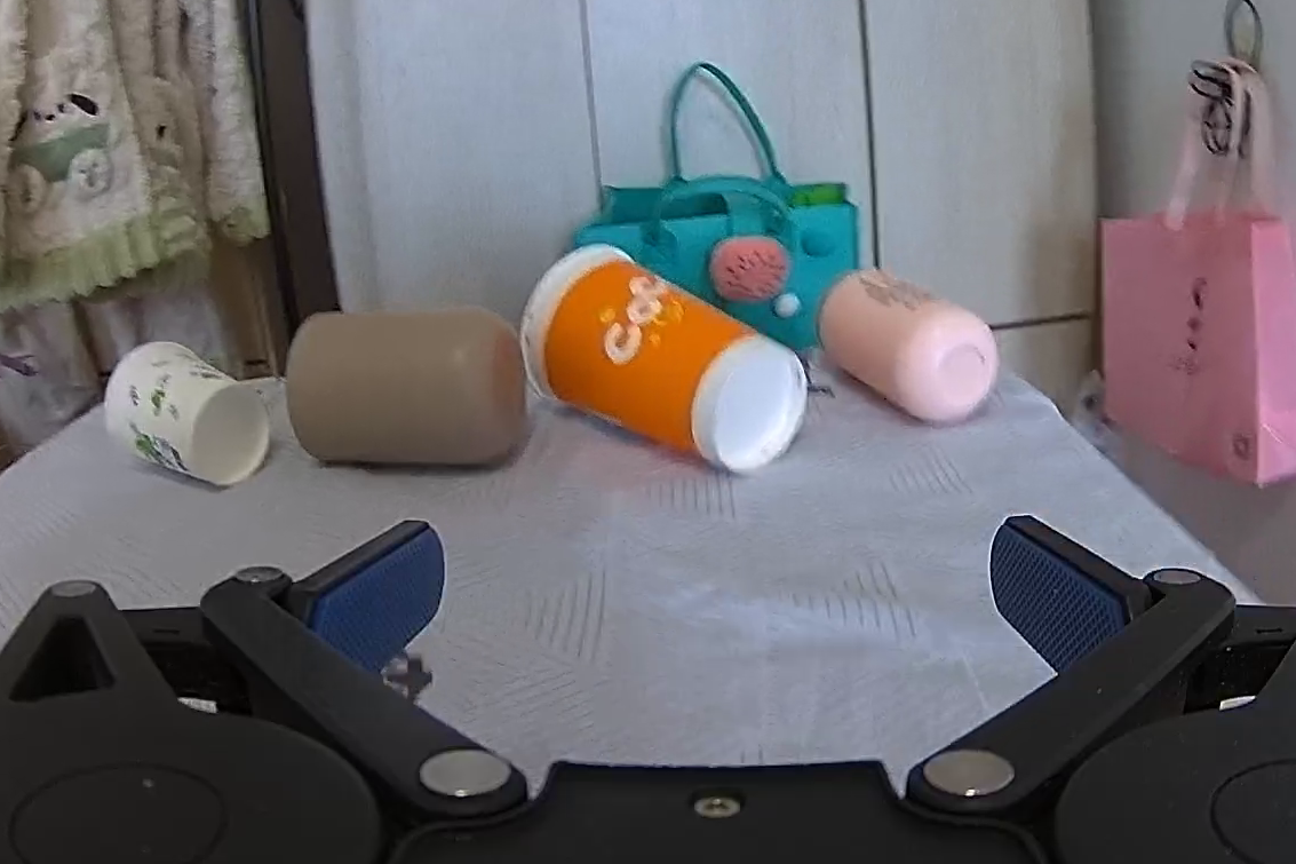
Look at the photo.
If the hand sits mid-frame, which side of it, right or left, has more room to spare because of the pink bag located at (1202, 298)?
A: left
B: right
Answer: A
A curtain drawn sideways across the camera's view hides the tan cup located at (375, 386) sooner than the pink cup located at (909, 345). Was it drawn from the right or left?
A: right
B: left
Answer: B
